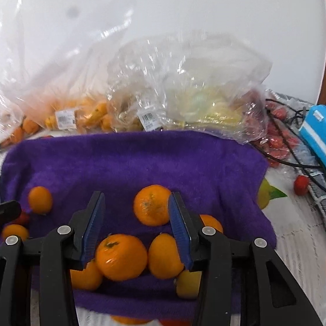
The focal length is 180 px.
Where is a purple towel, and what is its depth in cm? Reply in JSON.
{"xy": [133, 162], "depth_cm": 24.7}
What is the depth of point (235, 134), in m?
0.197
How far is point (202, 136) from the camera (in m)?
0.224
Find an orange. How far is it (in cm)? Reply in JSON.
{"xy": [152, 204], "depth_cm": 16.3}
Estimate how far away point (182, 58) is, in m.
0.167
